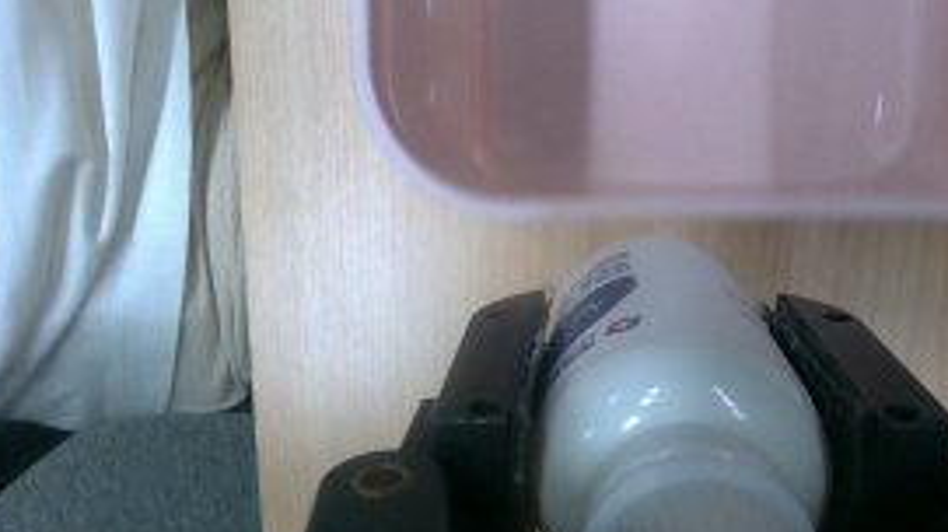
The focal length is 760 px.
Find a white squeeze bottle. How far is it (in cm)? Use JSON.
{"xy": [680, 463], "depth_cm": 7.1}
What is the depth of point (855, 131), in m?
0.250
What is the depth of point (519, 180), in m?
0.251
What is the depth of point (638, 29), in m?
0.244
